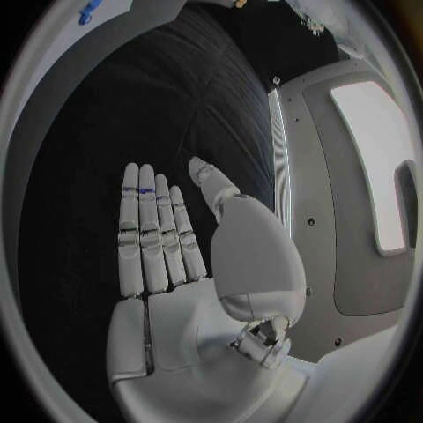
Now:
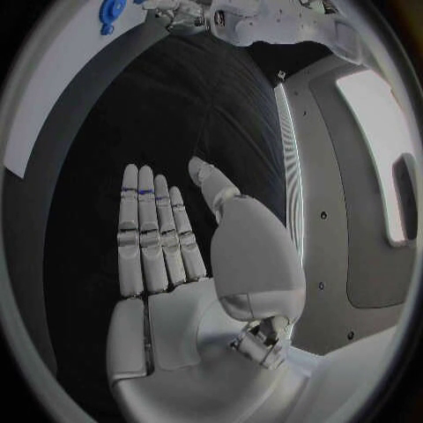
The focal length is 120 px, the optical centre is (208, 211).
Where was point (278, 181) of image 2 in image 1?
[267, 184]
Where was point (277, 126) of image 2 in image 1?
[268, 130]
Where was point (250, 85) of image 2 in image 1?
[244, 86]
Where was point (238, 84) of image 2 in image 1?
[231, 84]
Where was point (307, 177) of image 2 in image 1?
[297, 183]
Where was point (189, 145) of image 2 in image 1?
[174, 142]
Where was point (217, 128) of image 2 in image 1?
[205, 126]
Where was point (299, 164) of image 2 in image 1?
[288, 169]
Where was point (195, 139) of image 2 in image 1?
[180, 136]
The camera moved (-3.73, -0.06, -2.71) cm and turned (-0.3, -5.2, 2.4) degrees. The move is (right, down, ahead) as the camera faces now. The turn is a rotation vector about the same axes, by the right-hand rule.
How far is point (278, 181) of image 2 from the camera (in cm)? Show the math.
Match in image 1: (267, 184)
Lens distortion: too large to triangulate
Estimated depth ≈ 115.5 cm
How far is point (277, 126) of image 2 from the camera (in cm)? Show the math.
Match in image 1: (268, 130)
Lens distortion: too large to triangulate
Estimated depth ≈ 136.6 cm
